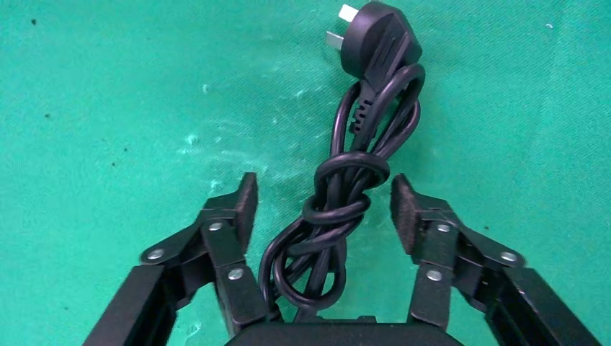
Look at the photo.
[INFO] distance from the surface at (101, 280) to the surface at (72, 184): 53 mm.
[INFO] the surface at (188, 114) depth (from camera): 151 mm.
[INFO] estimated depth of the surface at (61, 233): 161 mm.
[INFO] the surface at (63, 208) distance from viewpoint: 159 mm.
[INFO] depth of the surface at (101, 280): 166 mm.
[INFO] the surface at (72, 184) camera range: 157 mm.
[INFO] the surface at (54, 233) camera distance: 162 mm.
